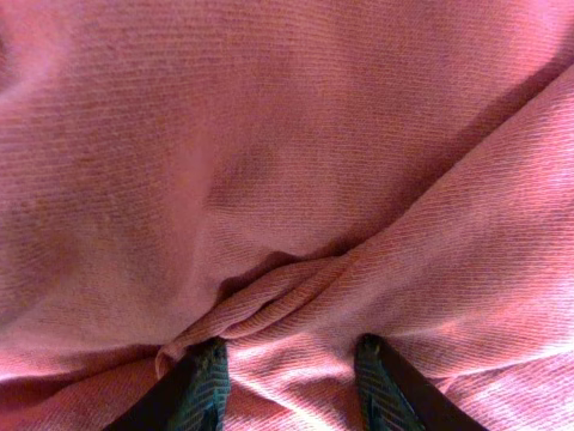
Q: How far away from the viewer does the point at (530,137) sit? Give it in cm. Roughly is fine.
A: 8 cm
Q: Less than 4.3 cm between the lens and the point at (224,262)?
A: nope
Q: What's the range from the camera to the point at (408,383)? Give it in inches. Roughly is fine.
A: 3 in
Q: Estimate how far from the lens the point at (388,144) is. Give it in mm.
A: 83 mm
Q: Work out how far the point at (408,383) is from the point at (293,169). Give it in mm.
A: 46 mm
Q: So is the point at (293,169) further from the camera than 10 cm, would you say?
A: nope
